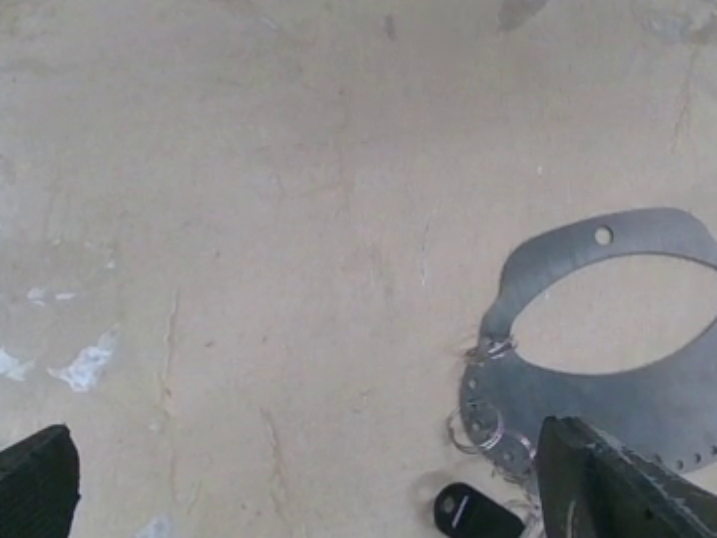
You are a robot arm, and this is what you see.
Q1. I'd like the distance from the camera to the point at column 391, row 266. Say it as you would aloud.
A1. Thirty-six centimetres

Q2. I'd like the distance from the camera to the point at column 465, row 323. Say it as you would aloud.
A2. Thirty-six centimetres

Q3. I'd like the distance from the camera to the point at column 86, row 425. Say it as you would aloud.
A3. Thirty-two centimetres

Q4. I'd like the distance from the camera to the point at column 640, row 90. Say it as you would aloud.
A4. Forty-one centimetres

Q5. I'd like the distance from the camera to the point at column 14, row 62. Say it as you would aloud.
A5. Thirty-four centimetres

